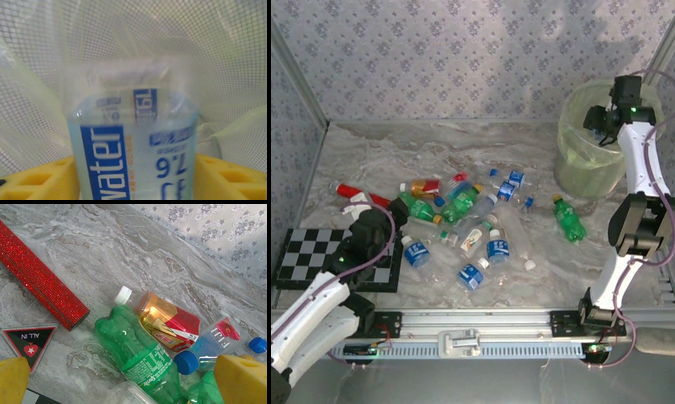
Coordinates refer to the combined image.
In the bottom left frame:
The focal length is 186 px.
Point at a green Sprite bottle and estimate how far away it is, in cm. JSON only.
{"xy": [130, 339], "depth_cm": 22.3}
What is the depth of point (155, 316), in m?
0.26
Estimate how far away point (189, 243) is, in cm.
56.6
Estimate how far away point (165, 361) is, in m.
0.22
